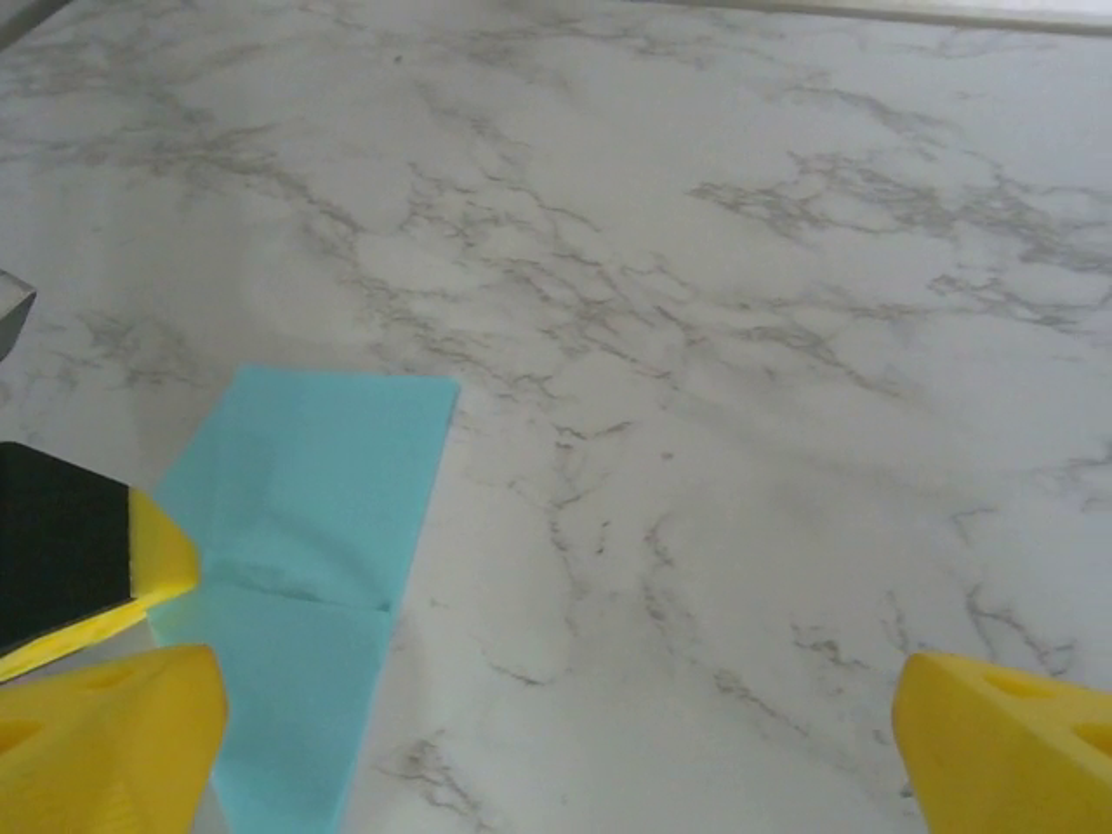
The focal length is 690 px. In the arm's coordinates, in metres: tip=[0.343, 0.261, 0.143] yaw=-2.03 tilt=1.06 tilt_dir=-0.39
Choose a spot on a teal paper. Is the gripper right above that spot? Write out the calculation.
Teal paper: pixel (299, 490)
Where the gripper would land: (617, 804)
Offset right in the picture ≈ -0.118 m
Offset up in the picture ≈ 0.109 m
Picture right, in the arm's axes = (cos(yaw), sin(yaw)) = (cos(-2.03), sin(-2.03)) = (-0.443, -0.896)
Picture up, in the arm's axes = (-sin(yaw), cos(yaw)) = (0.896, -0.443)
Move = offset right × picture right + offset up × picture up = -0.118 × (-0.443, -0.896) + 0.109 × (0.896, -0.443) = (0.150, 0.057) m
New position = tip + move = (0.343, 0.261) + (0.150, 0.057) = (0.493, 0.318) m
Length of the move = √(0.150² + 0.057²) = 0.160 m
Lined up (within 0.02 m)? 0.160 ≥ 0.02, so no
